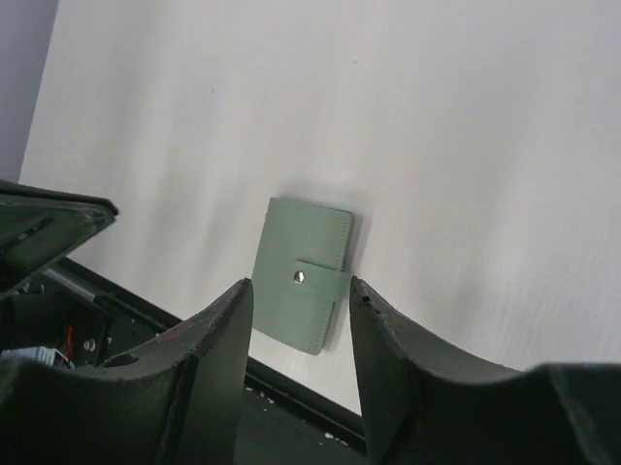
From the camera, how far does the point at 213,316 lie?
10.3cm

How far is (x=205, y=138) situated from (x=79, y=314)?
263 millimetres

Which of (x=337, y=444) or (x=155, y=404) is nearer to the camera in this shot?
(x=155, y=404)

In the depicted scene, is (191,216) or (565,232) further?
(191,216)

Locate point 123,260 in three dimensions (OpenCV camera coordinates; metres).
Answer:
(-0.210, 0.027, 0.426)

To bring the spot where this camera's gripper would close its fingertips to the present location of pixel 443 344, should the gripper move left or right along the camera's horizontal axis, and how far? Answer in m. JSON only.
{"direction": "right", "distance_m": 0.034}

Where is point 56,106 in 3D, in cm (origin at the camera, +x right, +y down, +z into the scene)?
(-38.3, -19.6, 56.7)

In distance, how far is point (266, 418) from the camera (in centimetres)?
29.5

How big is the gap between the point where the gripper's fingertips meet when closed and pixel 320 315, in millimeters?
123

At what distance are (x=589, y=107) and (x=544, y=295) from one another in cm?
10.6

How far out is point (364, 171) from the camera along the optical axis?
0.902 feet

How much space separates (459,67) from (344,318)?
0.186 meters

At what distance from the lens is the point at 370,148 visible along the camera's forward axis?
0.275 metres

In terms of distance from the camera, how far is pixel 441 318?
0.235 m

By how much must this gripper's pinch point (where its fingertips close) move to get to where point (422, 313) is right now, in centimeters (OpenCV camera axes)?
(7.5, 2.9, 9.3)

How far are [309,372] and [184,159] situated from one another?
0.802 ft

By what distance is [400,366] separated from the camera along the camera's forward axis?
2.98 inches

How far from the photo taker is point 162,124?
41.6cm

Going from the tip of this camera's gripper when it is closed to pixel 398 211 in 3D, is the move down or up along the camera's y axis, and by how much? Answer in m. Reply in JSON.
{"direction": "up", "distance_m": 0.037}

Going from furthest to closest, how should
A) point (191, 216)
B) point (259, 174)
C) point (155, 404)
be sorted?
point (191, 216), point (259, 174), point (155, 404)

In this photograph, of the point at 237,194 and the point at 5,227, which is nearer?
the point at 5,227

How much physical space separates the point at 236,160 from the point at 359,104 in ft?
0.413

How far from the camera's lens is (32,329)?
42.0cm

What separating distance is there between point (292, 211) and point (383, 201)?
0.232 ft

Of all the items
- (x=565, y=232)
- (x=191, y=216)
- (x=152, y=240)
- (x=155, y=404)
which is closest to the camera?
(x=155, y=404)

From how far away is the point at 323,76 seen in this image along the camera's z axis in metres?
0.305

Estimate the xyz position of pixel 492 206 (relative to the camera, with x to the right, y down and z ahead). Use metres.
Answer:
(0.109, -0.017, 0.226)
